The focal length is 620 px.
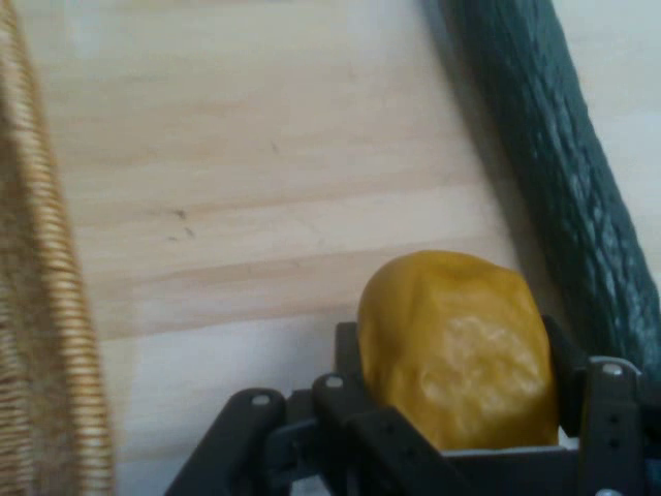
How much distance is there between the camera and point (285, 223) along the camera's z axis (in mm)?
265

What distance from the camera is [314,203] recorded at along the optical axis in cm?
26.8

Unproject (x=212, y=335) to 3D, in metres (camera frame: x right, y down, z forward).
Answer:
(-0.048, 0.035, 0.252)

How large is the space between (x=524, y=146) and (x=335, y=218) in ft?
0.272

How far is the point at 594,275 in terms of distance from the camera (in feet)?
0.778

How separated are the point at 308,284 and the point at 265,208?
3.8 centimetres

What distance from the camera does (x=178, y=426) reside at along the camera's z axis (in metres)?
0.243

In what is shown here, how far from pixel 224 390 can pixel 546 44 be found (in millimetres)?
188

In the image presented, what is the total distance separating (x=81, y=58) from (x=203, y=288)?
0.382ft

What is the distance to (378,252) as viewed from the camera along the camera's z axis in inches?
10.42

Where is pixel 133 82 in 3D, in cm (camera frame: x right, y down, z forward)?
(-8.6, -7.2, 27.4)

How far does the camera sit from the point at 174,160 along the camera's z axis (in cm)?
26.7

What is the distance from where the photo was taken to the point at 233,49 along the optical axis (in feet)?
0.926

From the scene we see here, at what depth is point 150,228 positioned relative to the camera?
0.851 feet

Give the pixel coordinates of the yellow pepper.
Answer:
[454,346]
